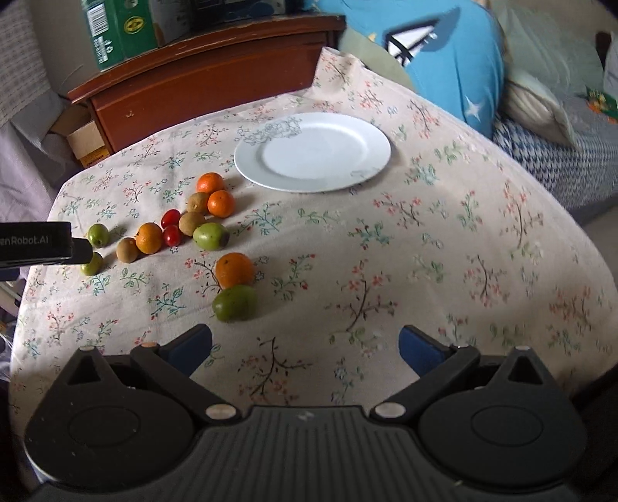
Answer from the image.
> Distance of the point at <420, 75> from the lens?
The camera is 26.6 cm from the point at <420, 75>.
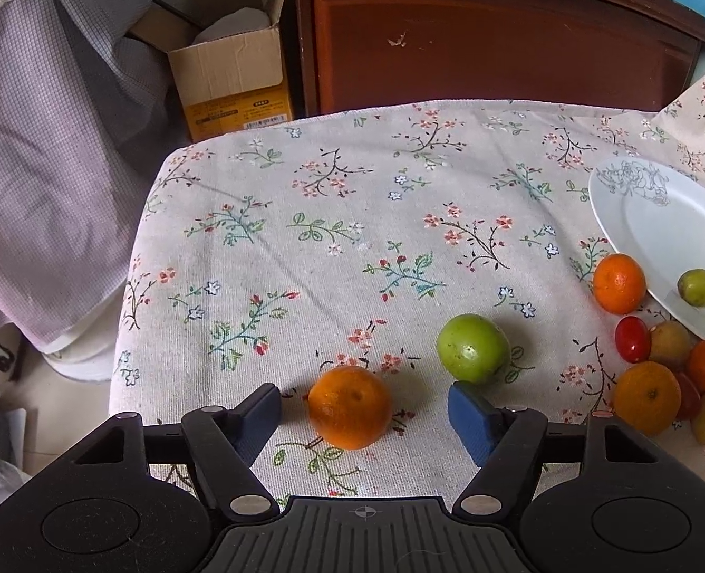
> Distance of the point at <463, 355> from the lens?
The camera is 15.4 cm from the point at <463, 355>.
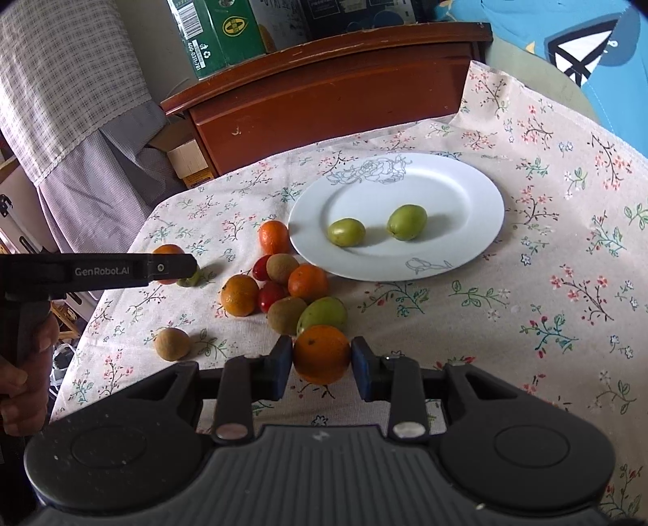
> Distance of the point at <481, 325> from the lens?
The camera is 17.6 cm from the point at <481, 325>.
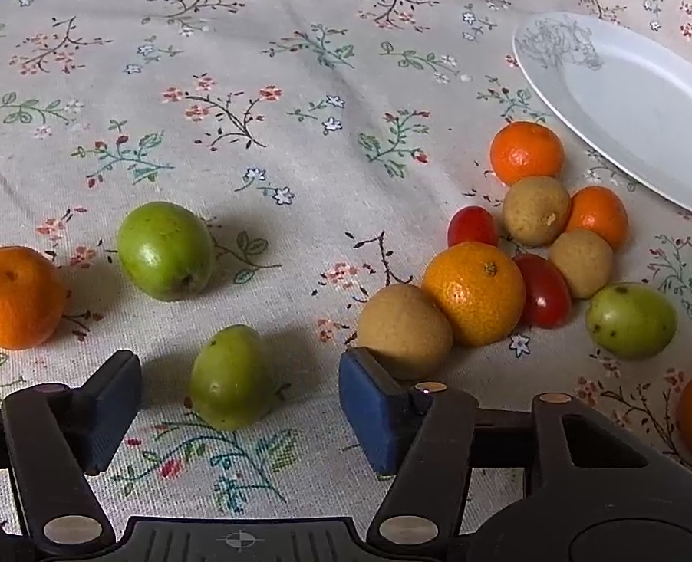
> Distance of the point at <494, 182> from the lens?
The camera is 24.9 cm from the point at <494, 182>.
